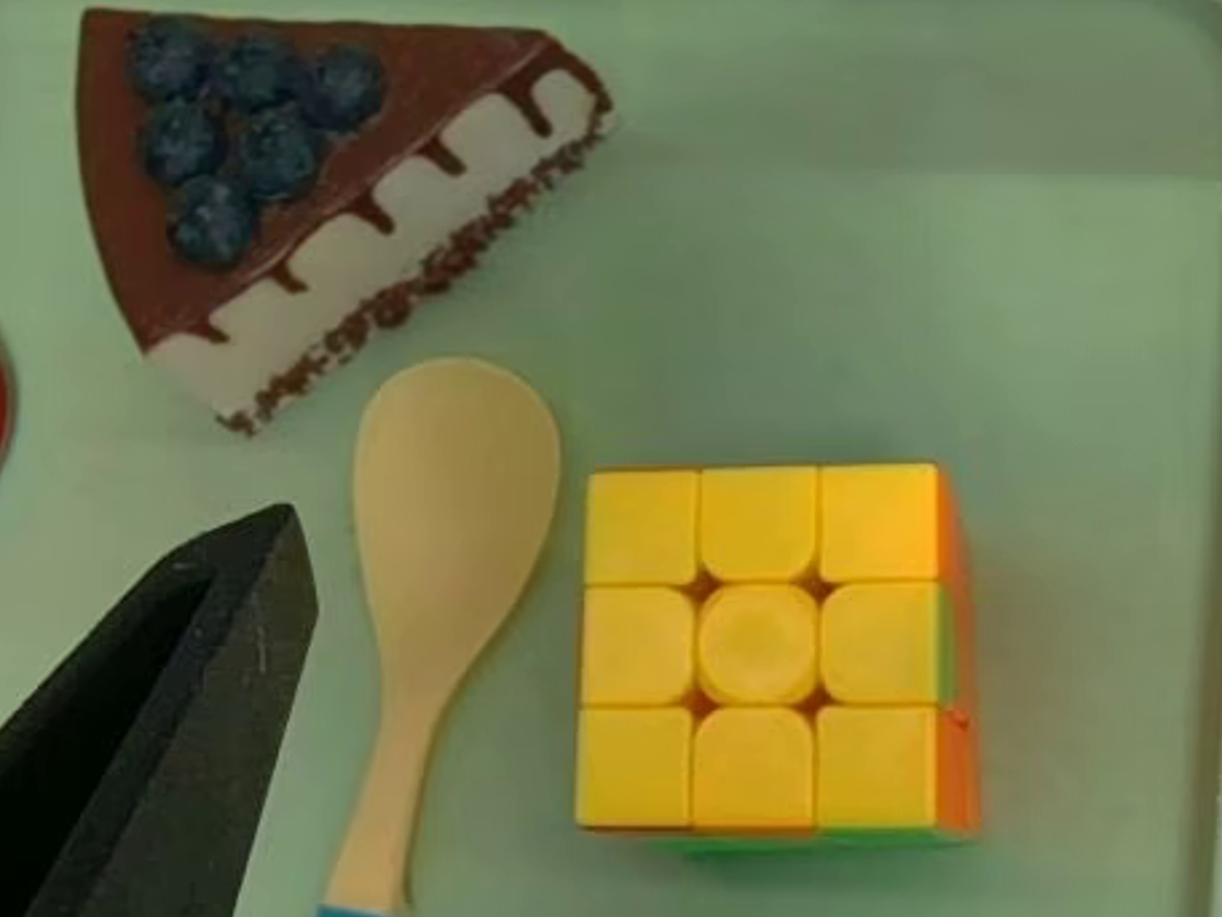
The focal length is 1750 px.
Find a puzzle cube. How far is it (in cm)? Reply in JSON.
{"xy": [778, 607], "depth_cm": 26.3}
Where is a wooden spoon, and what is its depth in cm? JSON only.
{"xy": [456, 433], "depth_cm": 32.6}
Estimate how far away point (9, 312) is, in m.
0.357
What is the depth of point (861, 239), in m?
0.328
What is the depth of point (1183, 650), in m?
0.306
